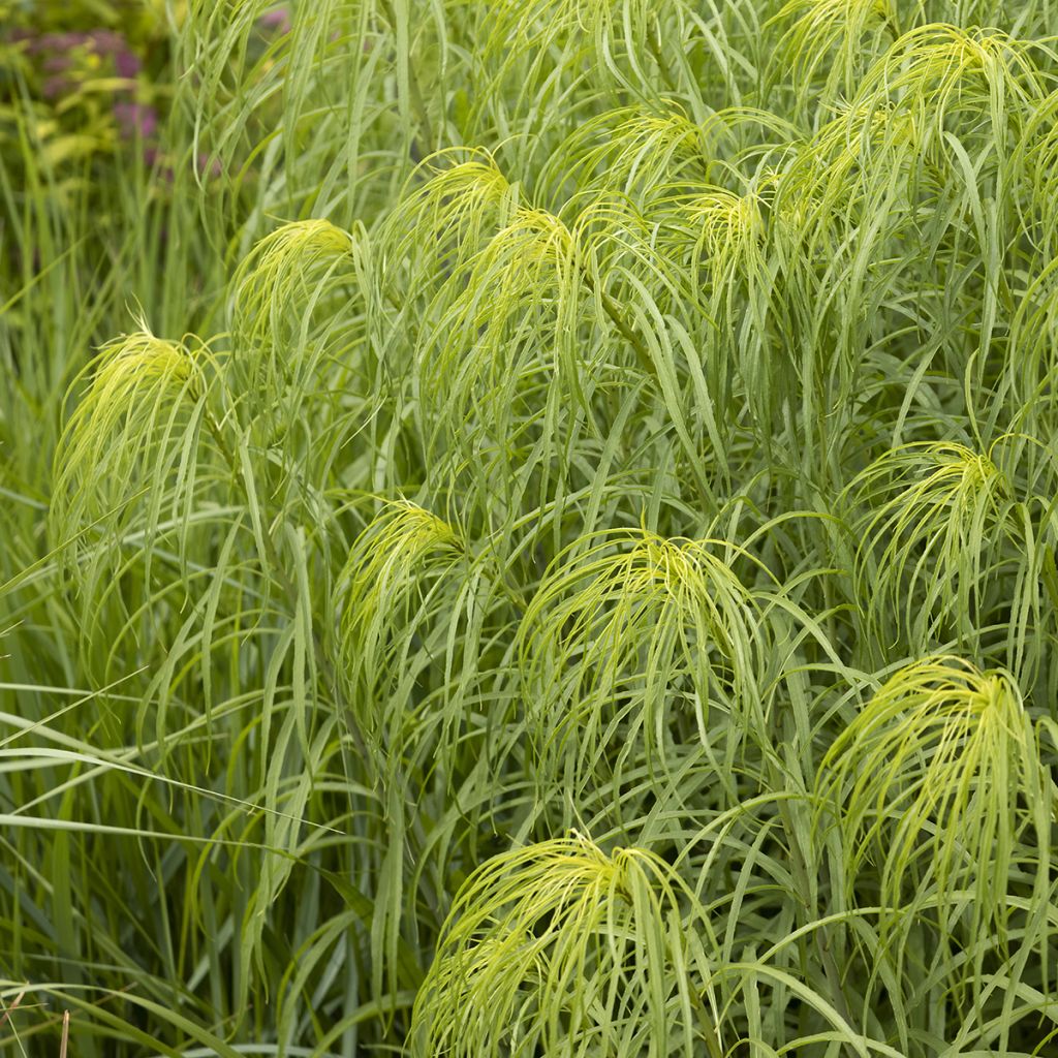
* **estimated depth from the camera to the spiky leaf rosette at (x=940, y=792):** 1.3 meters
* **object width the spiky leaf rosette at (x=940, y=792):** 0.2 meters
